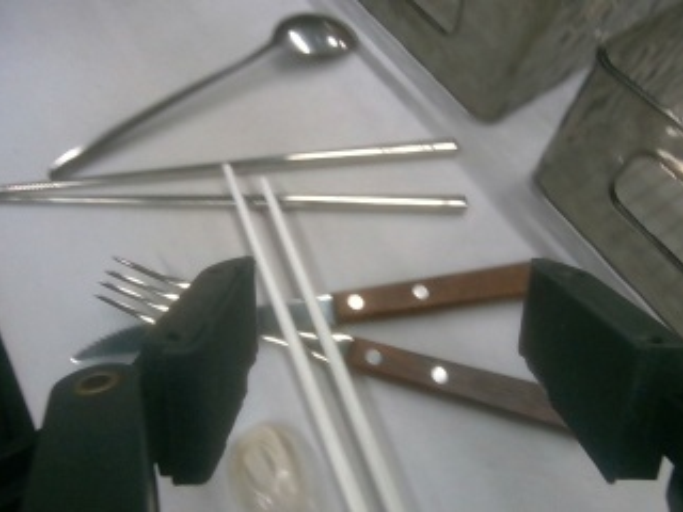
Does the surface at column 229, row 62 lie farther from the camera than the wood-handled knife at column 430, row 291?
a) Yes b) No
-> a
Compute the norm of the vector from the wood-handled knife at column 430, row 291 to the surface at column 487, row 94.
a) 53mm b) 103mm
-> b
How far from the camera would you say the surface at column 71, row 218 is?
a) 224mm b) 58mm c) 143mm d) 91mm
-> a
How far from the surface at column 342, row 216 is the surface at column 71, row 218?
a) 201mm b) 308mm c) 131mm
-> c
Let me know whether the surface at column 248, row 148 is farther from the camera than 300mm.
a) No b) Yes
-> a
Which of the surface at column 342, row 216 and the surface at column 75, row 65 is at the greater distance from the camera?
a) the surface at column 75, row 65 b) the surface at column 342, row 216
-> a
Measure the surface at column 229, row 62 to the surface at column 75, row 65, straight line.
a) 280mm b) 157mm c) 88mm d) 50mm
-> c
